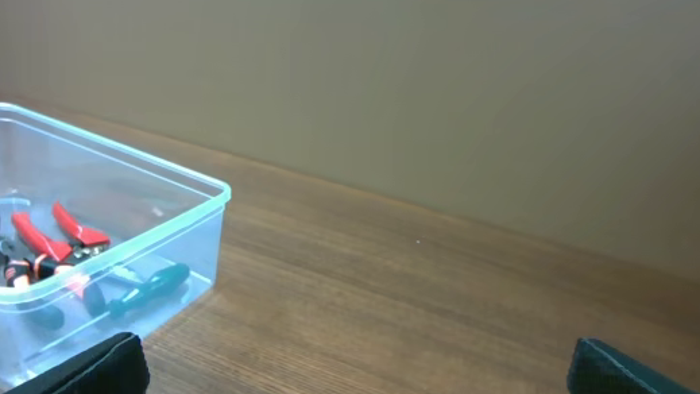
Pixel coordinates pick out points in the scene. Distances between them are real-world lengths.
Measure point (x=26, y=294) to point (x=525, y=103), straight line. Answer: around 52.8 cm
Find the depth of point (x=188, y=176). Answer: around 37.7 cm
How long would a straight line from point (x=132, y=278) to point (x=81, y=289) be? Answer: around 3.4 cm
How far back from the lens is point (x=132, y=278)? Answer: around 28.6 cm
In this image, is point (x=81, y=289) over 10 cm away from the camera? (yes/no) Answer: yes
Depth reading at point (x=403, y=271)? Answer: around 47.2 cm
